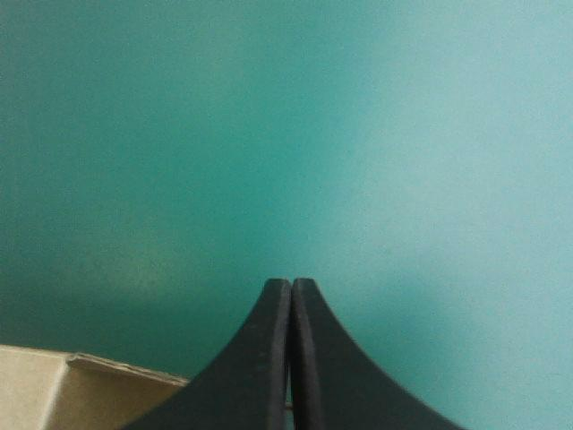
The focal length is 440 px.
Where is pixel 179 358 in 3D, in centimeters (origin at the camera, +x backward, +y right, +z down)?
(-31.0, -7.4, 11.4)

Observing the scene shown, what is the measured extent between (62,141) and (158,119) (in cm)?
9.0

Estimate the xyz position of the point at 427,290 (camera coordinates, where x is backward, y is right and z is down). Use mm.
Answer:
(-273, 87, 59)

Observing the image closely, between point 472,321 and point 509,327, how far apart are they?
2.0 cm

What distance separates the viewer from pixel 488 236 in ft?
0.881

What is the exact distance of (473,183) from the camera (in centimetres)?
27.6

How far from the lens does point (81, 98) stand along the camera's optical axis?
37.4 cm

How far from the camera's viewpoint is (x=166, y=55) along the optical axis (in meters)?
0.358

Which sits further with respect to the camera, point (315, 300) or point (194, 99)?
point (194, 99)

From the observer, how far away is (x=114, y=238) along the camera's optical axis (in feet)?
1.120

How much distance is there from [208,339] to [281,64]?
0.204 metres

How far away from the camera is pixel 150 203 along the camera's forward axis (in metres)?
0.338

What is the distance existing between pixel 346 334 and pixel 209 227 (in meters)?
0.240

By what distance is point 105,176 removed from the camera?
354 mm

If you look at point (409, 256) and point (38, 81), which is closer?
point (409, 256)

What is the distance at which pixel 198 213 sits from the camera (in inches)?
12.81

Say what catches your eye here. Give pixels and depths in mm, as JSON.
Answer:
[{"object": "teal-green cover", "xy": [269, 134], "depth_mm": 321}]
